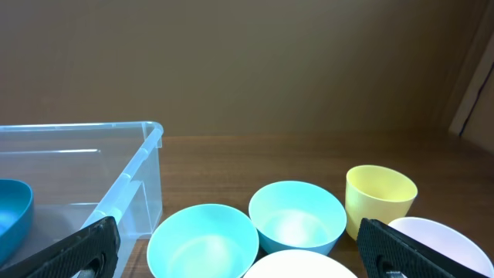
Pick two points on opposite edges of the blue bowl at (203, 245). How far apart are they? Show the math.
True size ≈ 11.8 cm
Edges: (150, 240), (258, 240)
Apparent size = 258 - 150 = 108 px
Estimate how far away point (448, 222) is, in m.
0.356
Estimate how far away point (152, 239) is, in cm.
27.0
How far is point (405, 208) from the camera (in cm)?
28.3
